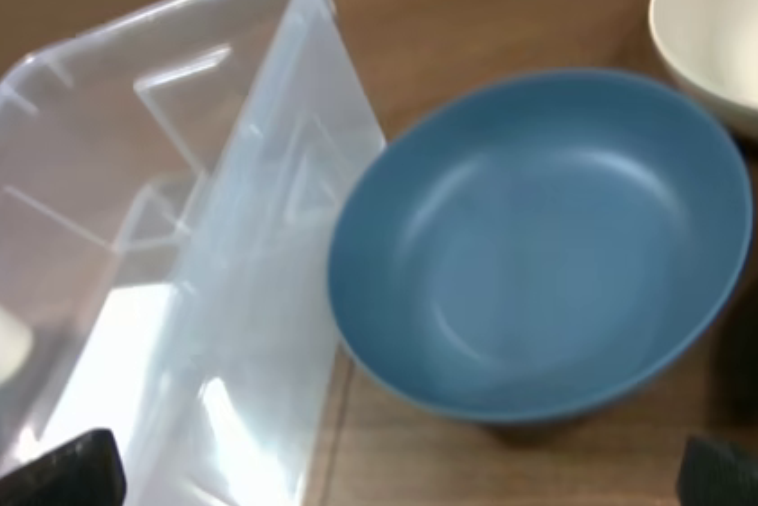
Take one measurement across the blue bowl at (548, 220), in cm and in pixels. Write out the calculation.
True span ≈ 19.6 cm
Edges: (340, 331), (742, 163)
Apparent span = √((742 − 340)² + (331 − 163)²) = 436 px
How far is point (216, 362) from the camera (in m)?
0.224
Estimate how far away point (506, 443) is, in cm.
26.3
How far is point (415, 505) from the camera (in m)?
0.262
